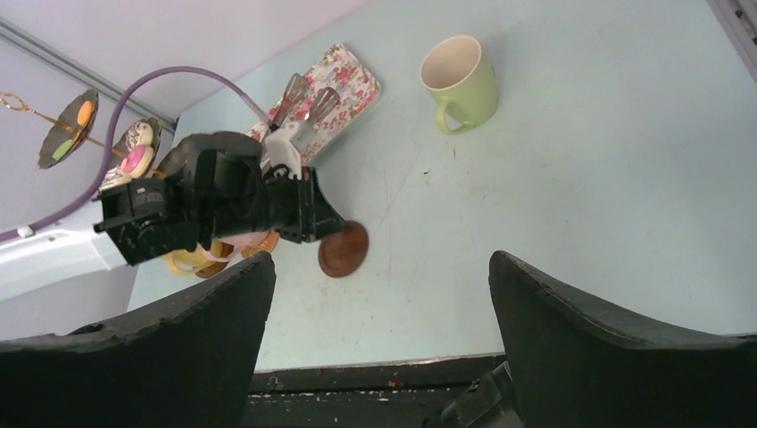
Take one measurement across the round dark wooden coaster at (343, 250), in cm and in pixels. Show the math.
Real size ≈ 8.8 cm
Edges: (321, 267), (367, 235)
Apparent size = √((367 − 321)² + (267 − 235)²) = 56 px
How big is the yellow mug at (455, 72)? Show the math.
Real size ≈ 11.6 cm
Edges: (444, 40), (475, 125)
Apparent size = √((475 − 444)² + (125 − 40)²) = 90 px
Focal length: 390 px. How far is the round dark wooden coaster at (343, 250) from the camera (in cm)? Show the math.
Depth = focal length × real size / apparent size = 390 × 8.8 / 56 = 61.3 cm
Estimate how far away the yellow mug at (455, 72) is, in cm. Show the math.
Depth = focal length × real size / apparent size = 390 × 11.6 / 90 = 50.3 cm
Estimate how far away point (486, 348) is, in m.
0.42
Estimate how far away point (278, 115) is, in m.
0.77
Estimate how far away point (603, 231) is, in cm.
40.2
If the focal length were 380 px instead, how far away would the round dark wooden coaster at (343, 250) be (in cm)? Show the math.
Depth = focal length × real size / apparent size = 380 × 8.8 / 56 = 59.7 cm
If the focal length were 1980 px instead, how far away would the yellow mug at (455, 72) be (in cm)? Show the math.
Depth = focal length × real size / apparent size = 1980 × 11.6 / 90 = 255.2 cm
